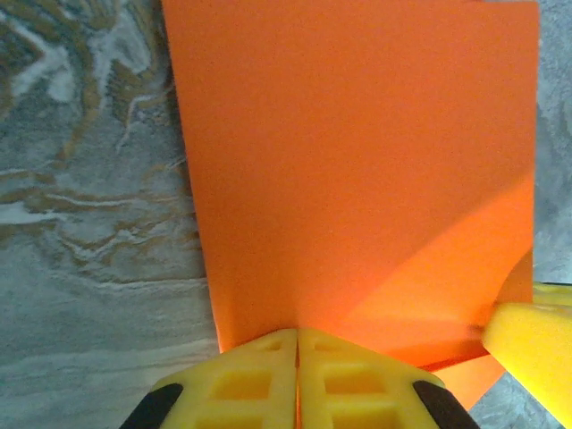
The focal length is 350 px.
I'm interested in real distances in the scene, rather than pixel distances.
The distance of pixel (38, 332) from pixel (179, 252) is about 2.8 cm.
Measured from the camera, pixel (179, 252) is 7.2 cm away.
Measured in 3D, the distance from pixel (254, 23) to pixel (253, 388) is 7.1 cm.
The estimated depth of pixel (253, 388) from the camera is 7.2 cm.
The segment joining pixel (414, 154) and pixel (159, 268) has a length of 6.7 cm.
